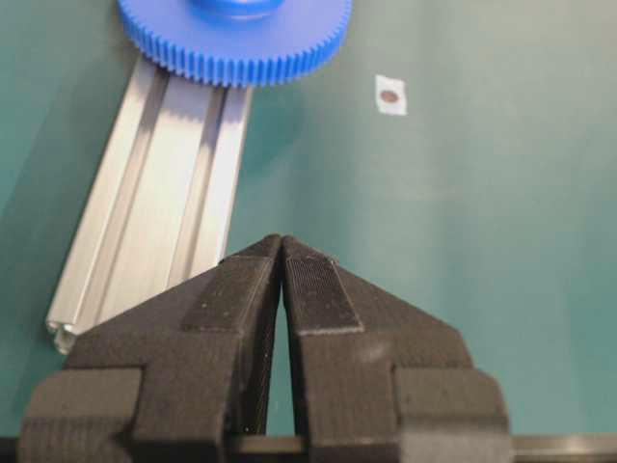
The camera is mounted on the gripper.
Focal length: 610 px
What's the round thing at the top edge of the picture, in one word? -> Gear
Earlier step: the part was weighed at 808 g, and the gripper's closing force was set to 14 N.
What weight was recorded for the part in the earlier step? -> The part was weighed at 808 g.
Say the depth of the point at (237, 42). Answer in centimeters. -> 31.7 cm
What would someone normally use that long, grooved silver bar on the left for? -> Grooved metal bars like that are normally used to build frames and structures for machines.
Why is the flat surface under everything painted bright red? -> The surface is actually green, not red.
